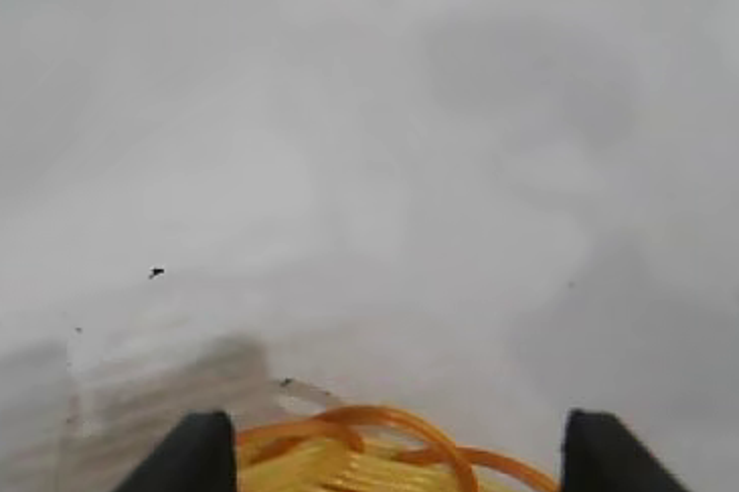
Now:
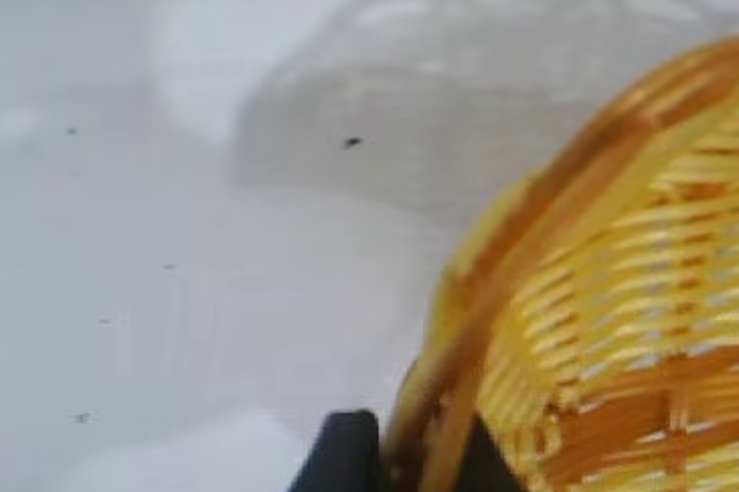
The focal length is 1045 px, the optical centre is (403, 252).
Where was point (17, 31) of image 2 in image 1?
out of view
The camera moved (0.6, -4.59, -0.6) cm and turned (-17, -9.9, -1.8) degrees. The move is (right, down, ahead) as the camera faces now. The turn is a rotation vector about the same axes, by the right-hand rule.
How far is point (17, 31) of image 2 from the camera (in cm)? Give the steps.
Same point in image 1: out of view, so can't triangulate
Estimated depth ≈ 22.3 cm
